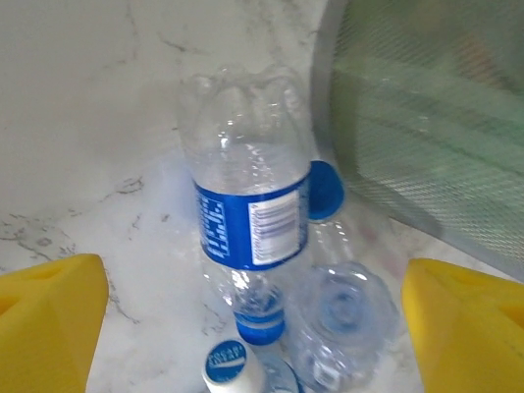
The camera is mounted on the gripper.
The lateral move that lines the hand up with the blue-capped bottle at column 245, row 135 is 0.4 centimetres to the left.
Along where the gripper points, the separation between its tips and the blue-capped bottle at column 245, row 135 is 7.9 centimetres.
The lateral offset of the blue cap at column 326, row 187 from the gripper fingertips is 4.0 centimetres to the right.
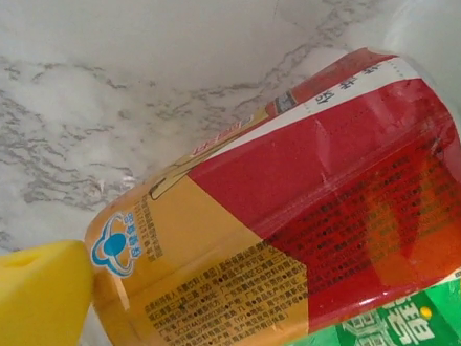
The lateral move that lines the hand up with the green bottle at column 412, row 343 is 3.6 centimetres to the right.
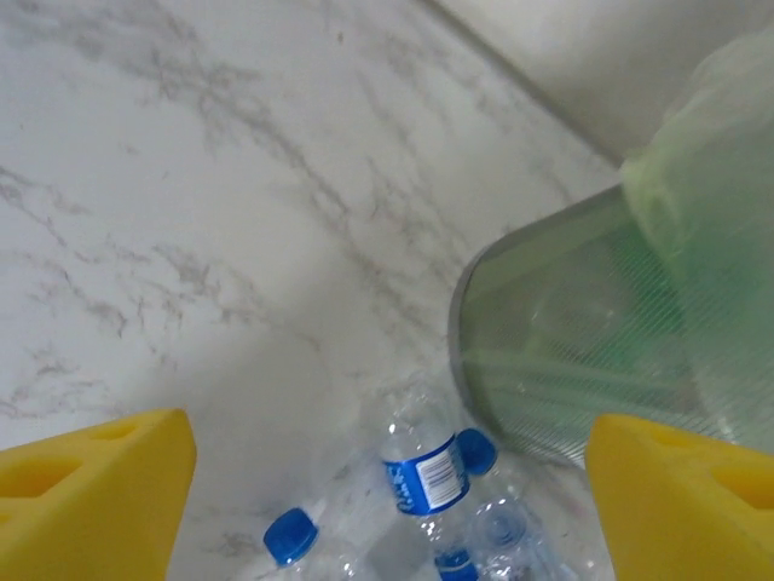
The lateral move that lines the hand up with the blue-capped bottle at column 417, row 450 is 1.8 centimetres to the right.
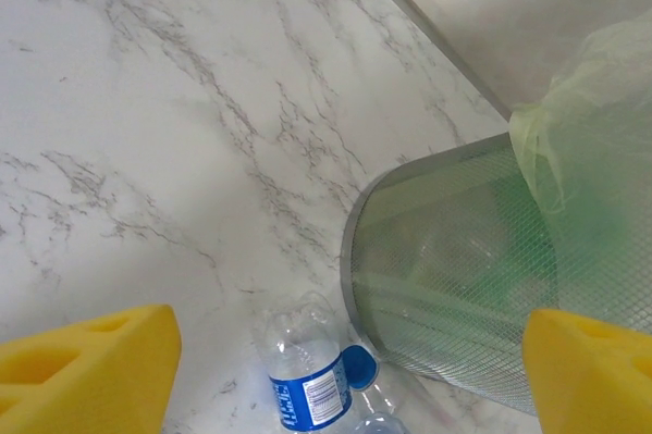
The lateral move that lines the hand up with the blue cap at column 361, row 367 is 0.8 centimetres to the right.
